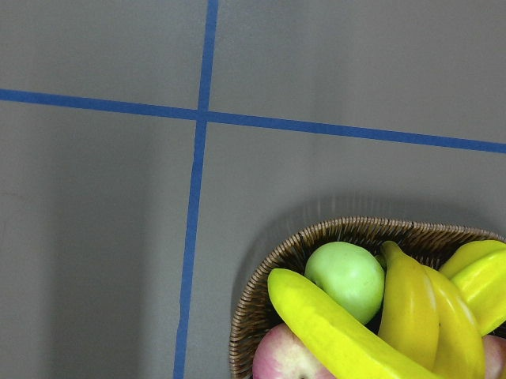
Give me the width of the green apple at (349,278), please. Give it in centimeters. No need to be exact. 7 centimeters.
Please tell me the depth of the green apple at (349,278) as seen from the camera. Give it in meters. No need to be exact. 0.29 meters.
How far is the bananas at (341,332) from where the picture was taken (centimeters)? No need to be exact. 26 centimeters.
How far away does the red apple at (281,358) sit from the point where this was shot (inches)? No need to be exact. 11 inches.
